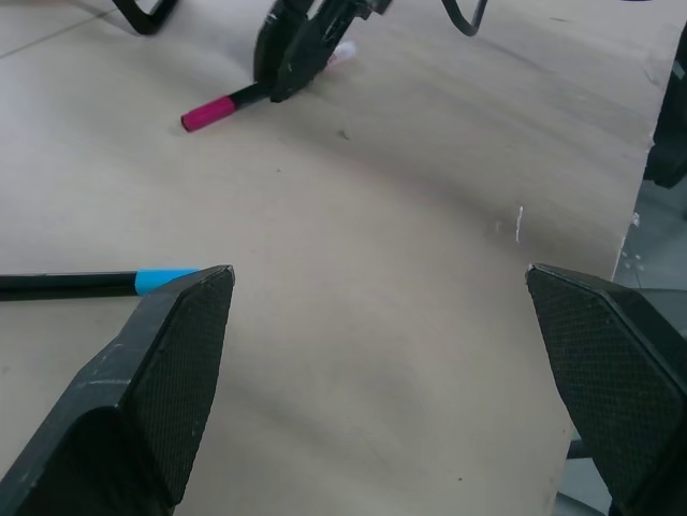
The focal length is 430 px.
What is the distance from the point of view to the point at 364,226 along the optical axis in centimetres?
21.0

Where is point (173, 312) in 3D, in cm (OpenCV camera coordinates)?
(-2.8, 0.9, 7.0)

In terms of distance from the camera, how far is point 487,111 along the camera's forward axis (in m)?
0.286

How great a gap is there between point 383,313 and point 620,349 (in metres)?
0.120

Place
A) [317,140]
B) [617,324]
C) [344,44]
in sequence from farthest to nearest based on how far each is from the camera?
[344,44] > [317,140] > [617,324]

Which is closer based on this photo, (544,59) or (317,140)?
(317,140)

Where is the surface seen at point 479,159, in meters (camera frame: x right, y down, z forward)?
(0.082, -0.060, 0.255)

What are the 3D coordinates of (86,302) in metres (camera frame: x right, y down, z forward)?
(-0.100, 0.017, 0.163)

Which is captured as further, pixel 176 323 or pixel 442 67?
pixel 442 67

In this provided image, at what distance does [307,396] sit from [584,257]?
0.546 feet

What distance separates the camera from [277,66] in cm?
25.6

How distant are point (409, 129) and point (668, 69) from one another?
28.1 centimetres

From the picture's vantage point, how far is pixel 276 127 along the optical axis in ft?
0.793

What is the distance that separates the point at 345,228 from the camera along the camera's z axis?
20.8 cm

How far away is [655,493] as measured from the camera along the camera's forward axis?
6.1 cm

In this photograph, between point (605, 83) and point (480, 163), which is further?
point (605, 83)

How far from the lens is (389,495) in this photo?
14.4 cm

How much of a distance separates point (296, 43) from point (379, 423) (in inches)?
8.30

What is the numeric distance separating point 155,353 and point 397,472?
0.382 feet

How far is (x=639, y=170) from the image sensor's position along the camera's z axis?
27.9cm

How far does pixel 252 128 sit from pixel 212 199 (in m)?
0.057

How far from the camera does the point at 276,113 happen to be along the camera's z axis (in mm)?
248

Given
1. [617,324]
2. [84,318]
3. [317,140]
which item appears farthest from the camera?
[317,140]
